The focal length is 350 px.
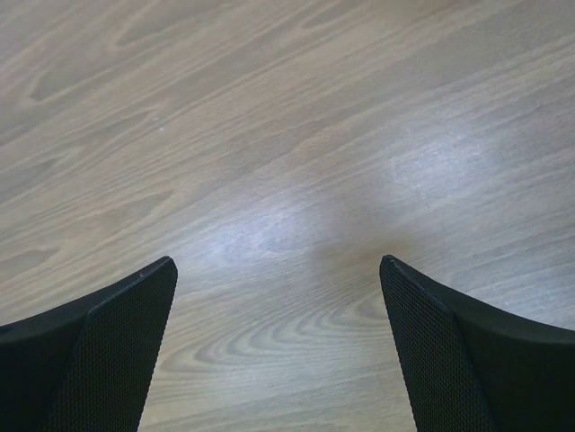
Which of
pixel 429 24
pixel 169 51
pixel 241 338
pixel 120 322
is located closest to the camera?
pixel 120 322

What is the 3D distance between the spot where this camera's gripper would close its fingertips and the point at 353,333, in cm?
12.9

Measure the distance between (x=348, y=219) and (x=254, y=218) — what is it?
71mm

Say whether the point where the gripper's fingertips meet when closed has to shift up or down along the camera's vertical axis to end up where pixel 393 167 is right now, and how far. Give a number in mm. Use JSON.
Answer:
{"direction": "up", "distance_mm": 54}

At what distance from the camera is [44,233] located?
333 millimetres

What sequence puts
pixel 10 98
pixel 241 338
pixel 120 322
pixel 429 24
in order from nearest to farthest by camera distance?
pixel 120 322 < pixel 429 24 < pixel 241 338 < pixel 10 98

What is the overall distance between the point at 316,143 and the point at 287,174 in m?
0.031

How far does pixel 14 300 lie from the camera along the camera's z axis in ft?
1.126

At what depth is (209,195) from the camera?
0.928ft

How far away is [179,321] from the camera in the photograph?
0.290 metres

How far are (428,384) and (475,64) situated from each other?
21.3cm

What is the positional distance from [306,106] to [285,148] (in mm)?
34

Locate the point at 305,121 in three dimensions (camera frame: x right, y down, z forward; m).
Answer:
(0.012, -0.071, 0.261)

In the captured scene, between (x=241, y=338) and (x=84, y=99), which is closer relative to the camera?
(x=241, y=338)

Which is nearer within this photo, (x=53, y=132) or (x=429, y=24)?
(x=429, y=24)

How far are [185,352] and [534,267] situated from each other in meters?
0.261

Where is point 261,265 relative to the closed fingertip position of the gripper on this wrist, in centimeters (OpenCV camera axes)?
(-1.5, 1.7, 12.0)

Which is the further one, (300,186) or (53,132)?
(53,132)

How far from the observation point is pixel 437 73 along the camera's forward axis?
23.5cm

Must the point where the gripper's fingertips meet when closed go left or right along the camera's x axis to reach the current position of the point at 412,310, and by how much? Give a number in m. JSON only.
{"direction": "right", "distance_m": 0.044}

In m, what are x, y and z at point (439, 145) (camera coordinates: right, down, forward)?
(0.100, -0.048, 0.234)

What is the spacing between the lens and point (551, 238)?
0.215 meters

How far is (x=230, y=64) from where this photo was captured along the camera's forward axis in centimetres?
27.9

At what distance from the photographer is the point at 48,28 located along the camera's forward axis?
1.094 feet

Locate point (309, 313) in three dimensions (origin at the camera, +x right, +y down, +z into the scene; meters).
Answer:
(0.014, 0.070, 0.259)

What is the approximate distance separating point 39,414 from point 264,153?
0.724 ft

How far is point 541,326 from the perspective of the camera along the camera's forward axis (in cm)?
7.6
